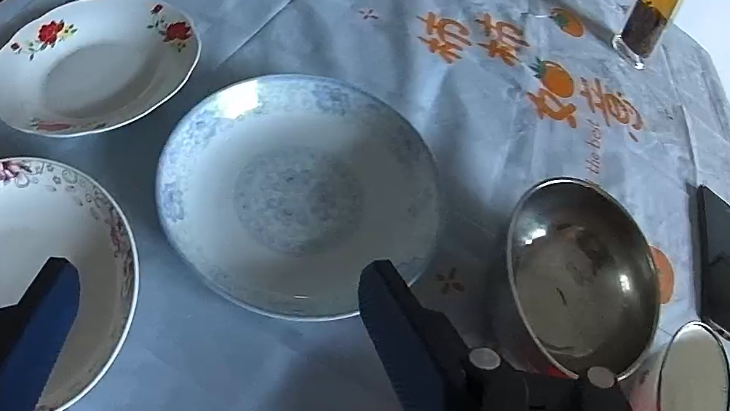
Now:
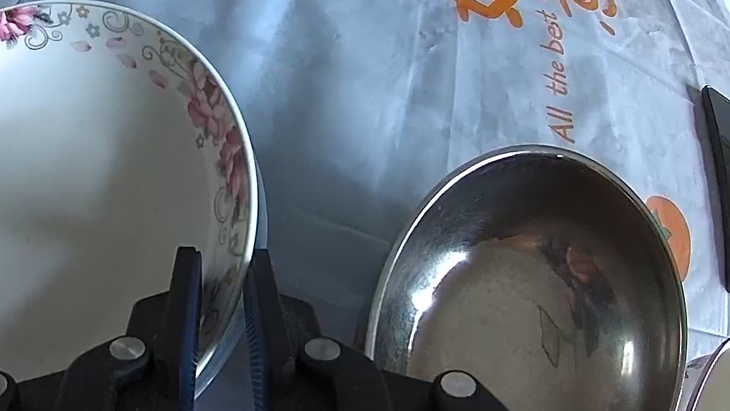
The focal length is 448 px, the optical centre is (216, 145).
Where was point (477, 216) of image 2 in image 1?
[548, 209]
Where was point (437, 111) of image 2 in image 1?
[521, 169]
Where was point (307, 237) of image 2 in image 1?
[451, 222]
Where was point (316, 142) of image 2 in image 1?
[456, 172]
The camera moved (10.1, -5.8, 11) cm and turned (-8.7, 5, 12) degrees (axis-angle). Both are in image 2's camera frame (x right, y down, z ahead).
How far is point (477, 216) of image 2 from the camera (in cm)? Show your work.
Same point in image 1: (548, 209)
Lens distortion: too large to triangulate
Depth ≈ 12.3 cm
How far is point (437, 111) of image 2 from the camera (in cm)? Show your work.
Same point in image 1: (521, 169)
Lens distortion: too large to triangulate
Depth ≈ 19.8 cm
